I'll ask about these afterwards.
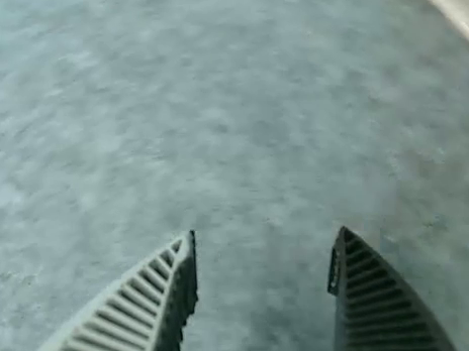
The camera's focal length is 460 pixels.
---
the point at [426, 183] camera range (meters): 0.215
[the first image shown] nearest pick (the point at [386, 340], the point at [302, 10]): point at [386, 340]
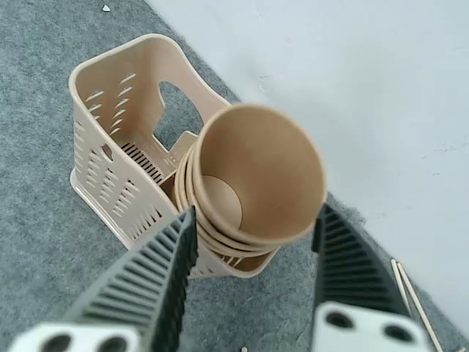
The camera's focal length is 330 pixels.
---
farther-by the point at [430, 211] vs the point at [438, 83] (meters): 0.081
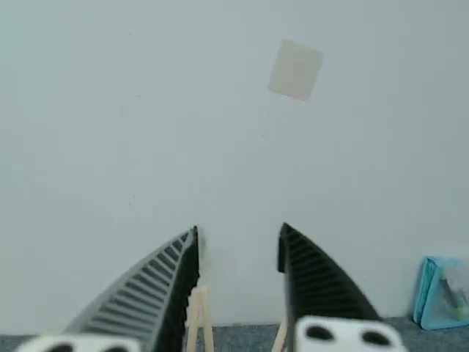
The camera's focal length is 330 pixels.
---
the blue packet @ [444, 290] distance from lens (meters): 0.530
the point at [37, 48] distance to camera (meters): 0.304
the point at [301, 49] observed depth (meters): 0.369
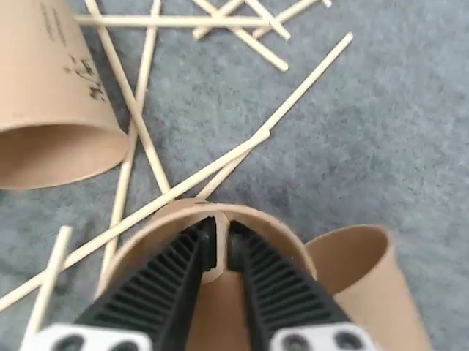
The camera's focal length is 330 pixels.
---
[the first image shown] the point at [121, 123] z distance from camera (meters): 0.216
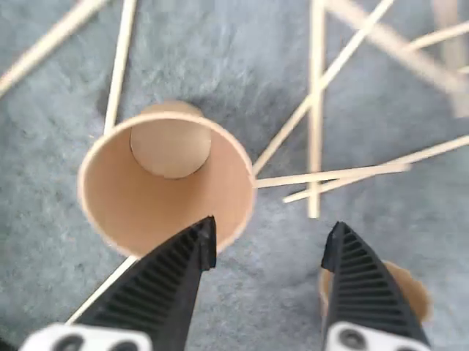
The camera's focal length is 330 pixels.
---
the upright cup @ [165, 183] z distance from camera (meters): 0.227
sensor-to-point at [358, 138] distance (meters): 0.233
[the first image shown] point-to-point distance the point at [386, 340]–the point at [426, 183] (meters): 0.144
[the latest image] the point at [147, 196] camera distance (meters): 0.202
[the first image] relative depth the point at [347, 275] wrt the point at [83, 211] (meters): -0.094
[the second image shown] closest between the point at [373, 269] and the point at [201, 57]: point at [373, 269]
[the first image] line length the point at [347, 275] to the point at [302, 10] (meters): 0.174
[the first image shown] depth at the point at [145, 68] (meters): 0.226
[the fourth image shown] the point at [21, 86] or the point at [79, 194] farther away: point at [79, 194]
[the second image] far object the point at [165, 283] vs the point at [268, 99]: point at [268, 99]
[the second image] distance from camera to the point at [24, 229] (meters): 0.285
